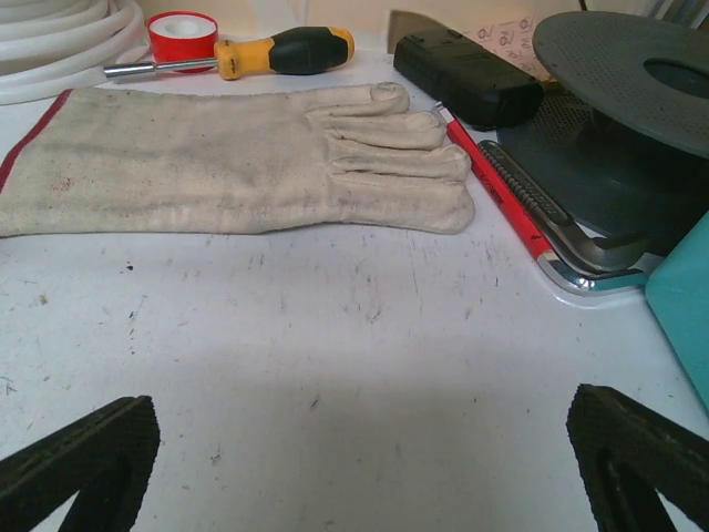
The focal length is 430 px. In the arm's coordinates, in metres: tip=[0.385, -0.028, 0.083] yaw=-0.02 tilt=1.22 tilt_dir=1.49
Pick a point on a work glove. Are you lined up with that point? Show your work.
Work glove: pixel (233, 161)
Where the gripper would land if lowered vertically: (324, 499)
Gap right in the image ≈ -0.059 m
Gap up in the image ≈ 0.153 m
Image right, in the arm's axes = (cos(yaw), sin(yaw)) = (cos(-0.02), sin(-0.02)) = (1.000, -0.020)
Image up, in the arm's axes = (-sin(yaw), cos(yaw)) = (0.020, 1.000)
Move = gap right × image right + gap up × image up = -0.059 × (1.000, -0.020) + 0.153 × (0.020, 1.000) = (-0.056, 0.154) m
Target = tip + move = (0.385, -0.028) + (-0.056, 0.154) = (0.329, 0.126) m
Distance to move = √((-0.056)² + 0.154²) = 0.164 m
Lined up (within 0.02 m)? 0.164 ≥ 0.02, so no
